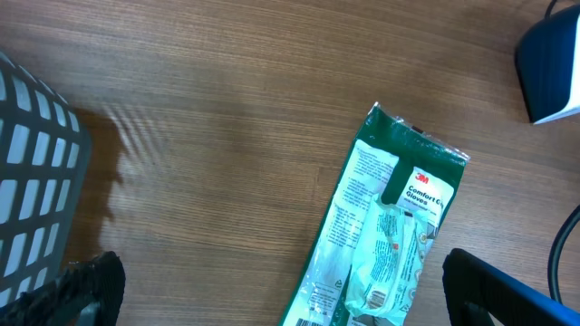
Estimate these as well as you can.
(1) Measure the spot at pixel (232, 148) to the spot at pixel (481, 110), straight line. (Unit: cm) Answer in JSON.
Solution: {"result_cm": 30.8}
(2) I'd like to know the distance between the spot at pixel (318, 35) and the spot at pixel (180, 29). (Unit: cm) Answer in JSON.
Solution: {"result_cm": 15.3}
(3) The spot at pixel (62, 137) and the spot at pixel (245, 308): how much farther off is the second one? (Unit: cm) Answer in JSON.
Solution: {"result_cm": 7.4}
